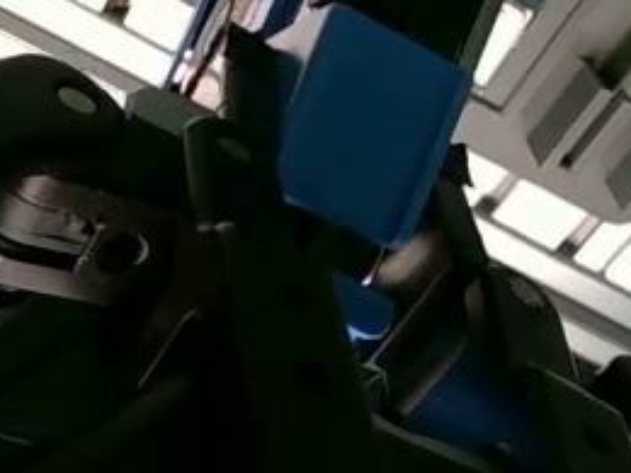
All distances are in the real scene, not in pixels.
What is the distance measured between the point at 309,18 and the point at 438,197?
0.104 ft

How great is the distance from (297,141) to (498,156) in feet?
0.796

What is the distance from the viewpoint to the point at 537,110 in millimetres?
345

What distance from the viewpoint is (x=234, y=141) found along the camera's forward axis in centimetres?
11.6

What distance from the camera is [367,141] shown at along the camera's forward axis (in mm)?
130

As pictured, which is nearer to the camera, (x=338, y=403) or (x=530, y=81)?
(x=338, y=403)

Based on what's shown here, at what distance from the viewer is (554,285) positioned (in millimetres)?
402

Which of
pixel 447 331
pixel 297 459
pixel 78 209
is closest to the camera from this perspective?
pixel 297 459

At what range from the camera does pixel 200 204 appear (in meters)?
0.103

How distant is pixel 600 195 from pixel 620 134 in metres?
0.027

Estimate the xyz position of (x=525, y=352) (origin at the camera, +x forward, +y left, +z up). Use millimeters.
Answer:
(113, -24, -13)

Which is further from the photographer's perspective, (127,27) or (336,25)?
(127,27)

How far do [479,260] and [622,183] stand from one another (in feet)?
0.787

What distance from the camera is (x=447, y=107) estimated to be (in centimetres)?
13.3

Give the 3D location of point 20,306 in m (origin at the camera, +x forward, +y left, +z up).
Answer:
(0.103, 0.032, -0.008)

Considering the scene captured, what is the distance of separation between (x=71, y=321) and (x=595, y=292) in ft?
1.077

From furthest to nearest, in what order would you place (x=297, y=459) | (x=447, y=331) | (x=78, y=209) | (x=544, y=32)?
(x=544, y=32)
(x=447, y=331)
(x=78, y=209)
(x=297, y=459)

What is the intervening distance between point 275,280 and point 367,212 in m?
0.039

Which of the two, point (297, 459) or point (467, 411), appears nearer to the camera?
point (297, 459)

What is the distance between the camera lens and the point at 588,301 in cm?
40.7

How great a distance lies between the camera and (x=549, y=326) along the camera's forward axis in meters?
0.122

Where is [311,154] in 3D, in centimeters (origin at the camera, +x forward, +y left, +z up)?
(12.7, 0.1, 1.1)

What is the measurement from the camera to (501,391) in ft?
0.352
